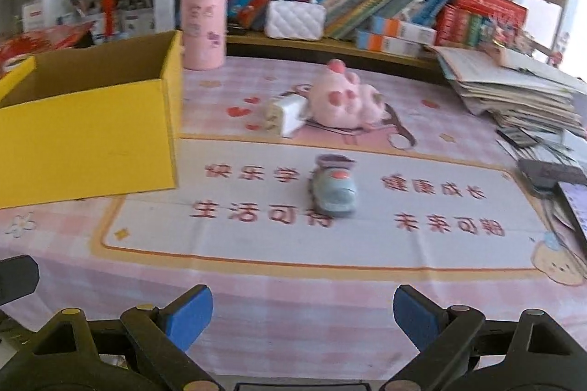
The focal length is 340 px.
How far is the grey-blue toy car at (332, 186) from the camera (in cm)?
33.3
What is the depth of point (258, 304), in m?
0.252
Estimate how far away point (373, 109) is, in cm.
44.3
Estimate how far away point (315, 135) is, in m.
0.452
